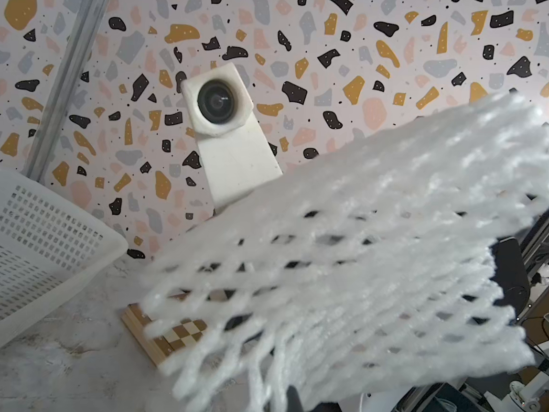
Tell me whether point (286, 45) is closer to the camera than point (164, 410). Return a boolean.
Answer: False
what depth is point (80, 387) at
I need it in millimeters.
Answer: Roughly 413 millimetres
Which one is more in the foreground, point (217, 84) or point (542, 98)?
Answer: Point (217, 84)
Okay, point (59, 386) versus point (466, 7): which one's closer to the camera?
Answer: Point (59, 386)
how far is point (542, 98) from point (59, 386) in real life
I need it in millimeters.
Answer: Roughly 944 millimetres
